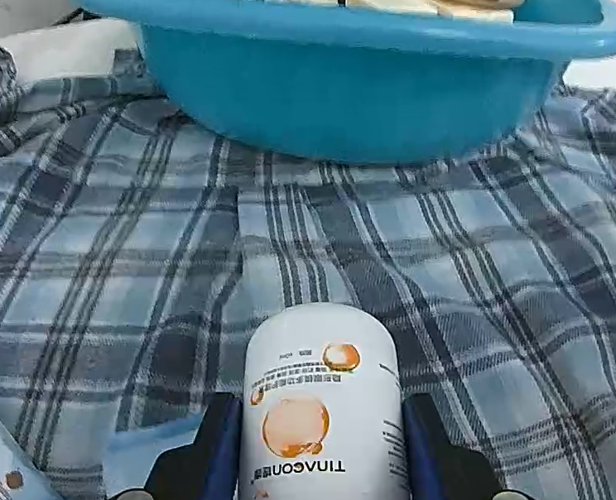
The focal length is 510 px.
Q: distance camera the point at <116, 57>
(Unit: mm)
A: 383 mm
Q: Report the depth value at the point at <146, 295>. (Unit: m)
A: 0.203 m
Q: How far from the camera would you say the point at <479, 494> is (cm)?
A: 7.9 cm
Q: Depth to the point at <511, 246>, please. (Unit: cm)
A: 22.0 cm
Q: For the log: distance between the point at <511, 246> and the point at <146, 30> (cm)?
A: 20.3 cm
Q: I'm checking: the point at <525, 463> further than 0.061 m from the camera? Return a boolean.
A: True
